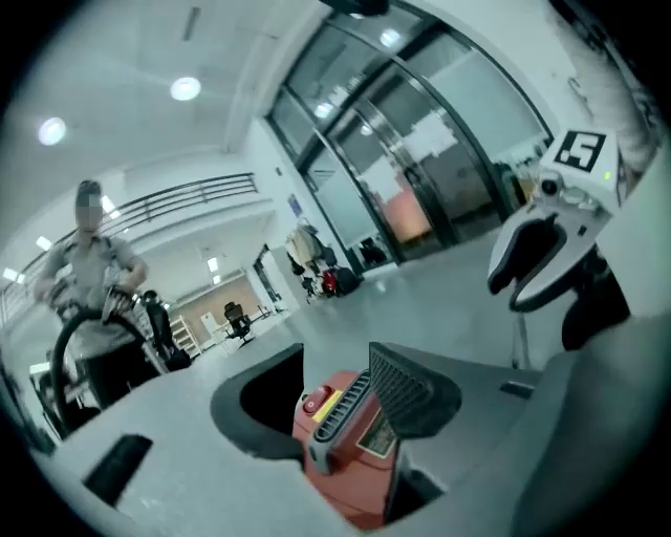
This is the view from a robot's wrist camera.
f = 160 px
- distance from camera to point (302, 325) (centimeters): 221.9
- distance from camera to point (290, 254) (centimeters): 327.2
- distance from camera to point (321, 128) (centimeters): 220.5
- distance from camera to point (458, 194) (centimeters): 158.1
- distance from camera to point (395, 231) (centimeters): 237.9
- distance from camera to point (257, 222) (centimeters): 393.9
